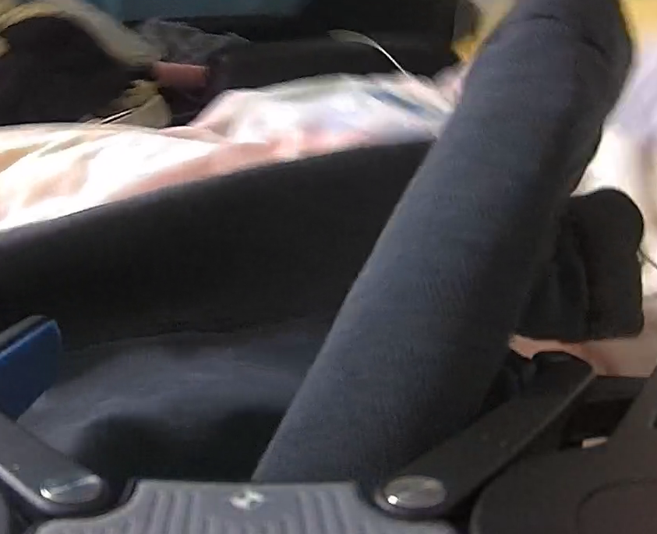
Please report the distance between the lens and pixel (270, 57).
around 35.1 in
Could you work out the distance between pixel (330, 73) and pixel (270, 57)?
around 4.1 in
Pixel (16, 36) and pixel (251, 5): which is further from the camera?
pixel (251, 5)
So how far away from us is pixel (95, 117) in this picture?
around 36.5 in
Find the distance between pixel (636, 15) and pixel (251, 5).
around 47.9 in
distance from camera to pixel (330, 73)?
around 36.5 in
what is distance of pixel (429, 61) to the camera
around 41.1 in
